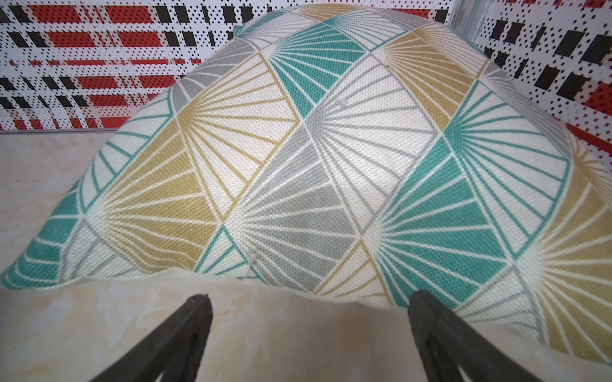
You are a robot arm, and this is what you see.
Prompt: Right or left: which way to slide the gripper toward the pillow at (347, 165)? Reply in plain English.
Response: The side of the gripper that the pillow is on is the right.

Prompt: Would the pillow remain out ahead of the end effector after it moves 3 centimetres forward? Return a boolean.
Response: true

